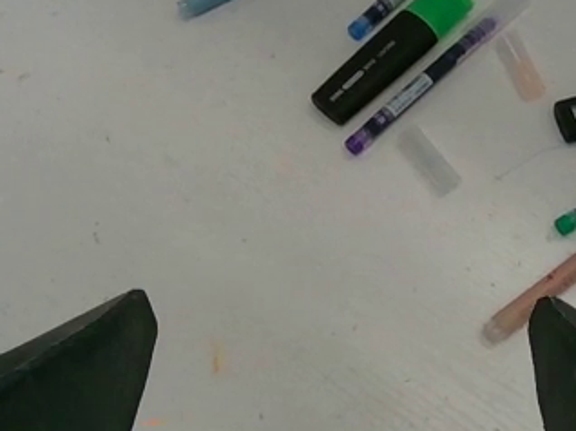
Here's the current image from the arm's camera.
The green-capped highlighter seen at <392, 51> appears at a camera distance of 377 mm.
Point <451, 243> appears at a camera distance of 344 mm.
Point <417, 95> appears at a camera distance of 373 mm.
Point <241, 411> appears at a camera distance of 323 mm.
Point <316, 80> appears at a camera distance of 391 mm.
